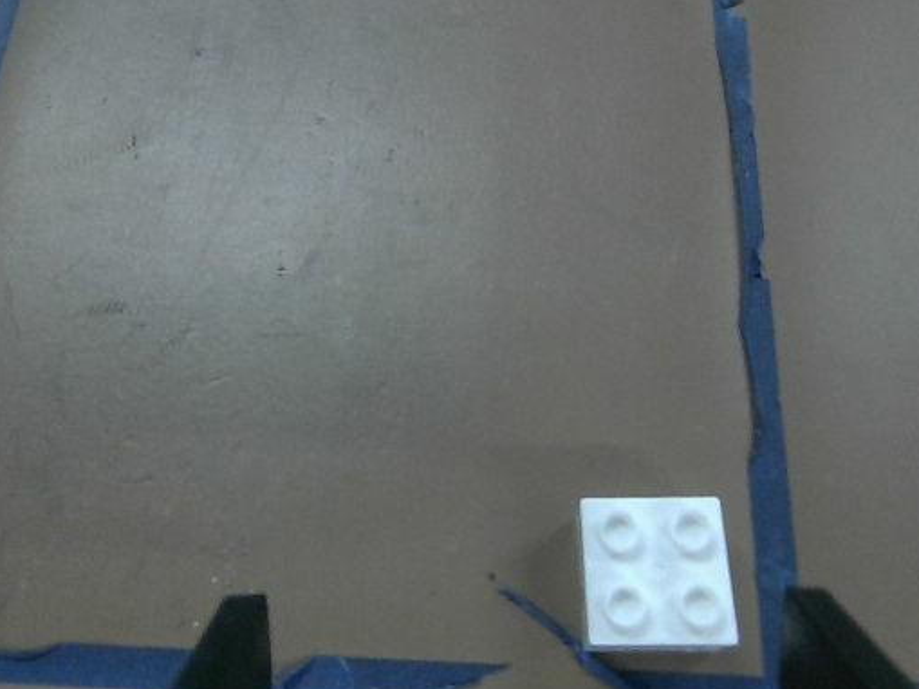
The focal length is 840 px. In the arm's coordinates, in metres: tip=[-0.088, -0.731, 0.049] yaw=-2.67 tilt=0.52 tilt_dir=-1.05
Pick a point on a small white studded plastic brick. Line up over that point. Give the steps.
Small white studded plastic brick: at (658, 579)
Where the gripper would land: (515, 625)
Gap right in the image ≈ 0.031 m
Gap up in the image ≈ 0.008 m
Image right, in the arm's axes = (cos(yaw), sin(yaw)) = (cos(-2.67), sin(-2.67)) = (-0.891, -0.454)
Image up, in the arm's axes = (-sin(yaw), cos(yaw)) = (0.454, -0.891)
Move = gap right × image right + gap up × image up = 0.031 × (-0.891, -0.454) + 0.008 × (0.454, -0.891) = (-0.024, -0.021) m
New position = tip + move = (-0.088, -0.731) + (-0.024, -0.021) = (-0.112, -0.752) m
Length of the move = √((-0.024)² + (-0.021)²) = 0.032 m
Lined up before moving (within 0.02 m)? 0.032 ≥ 0.02, so no
